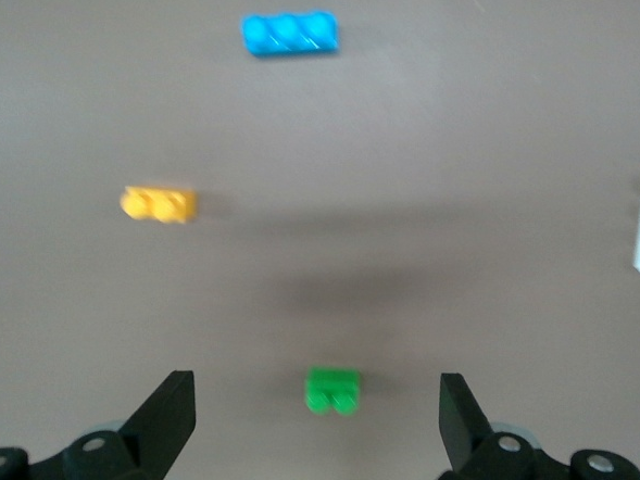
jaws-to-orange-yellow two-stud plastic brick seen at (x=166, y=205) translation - 184 mm to the left; 56 mm up; 297 mm forward
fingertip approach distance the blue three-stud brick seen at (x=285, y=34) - 275 mm
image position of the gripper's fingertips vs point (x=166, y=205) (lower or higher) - lower
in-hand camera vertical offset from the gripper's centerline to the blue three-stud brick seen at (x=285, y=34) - 229 mm up
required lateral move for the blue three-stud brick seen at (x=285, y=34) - left
